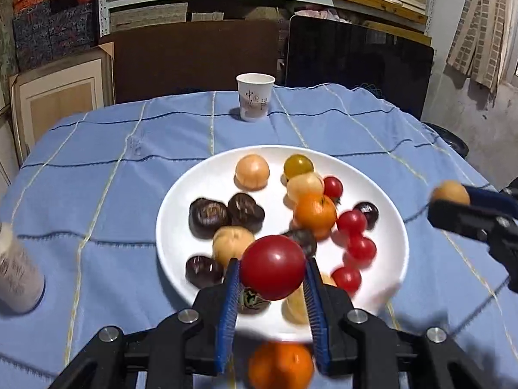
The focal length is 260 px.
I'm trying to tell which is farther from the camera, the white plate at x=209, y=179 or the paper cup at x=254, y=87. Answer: The paper cup is further away.
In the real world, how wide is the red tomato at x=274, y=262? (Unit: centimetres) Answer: Approximately 2.9 centimetres.
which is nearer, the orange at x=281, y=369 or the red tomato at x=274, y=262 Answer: The red tomato, by the look of it.
